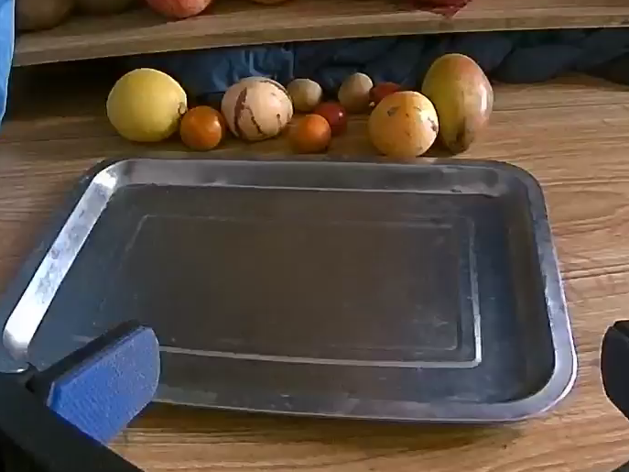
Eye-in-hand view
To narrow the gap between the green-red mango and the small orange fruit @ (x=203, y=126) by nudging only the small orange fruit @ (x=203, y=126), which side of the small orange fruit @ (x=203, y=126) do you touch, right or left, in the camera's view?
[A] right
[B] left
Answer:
[B]
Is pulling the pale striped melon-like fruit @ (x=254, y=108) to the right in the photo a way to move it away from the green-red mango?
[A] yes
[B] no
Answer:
[B]
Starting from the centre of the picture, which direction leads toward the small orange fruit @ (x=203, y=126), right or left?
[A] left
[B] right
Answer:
[A]
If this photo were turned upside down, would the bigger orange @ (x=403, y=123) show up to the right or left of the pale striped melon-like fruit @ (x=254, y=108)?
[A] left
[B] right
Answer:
[A]
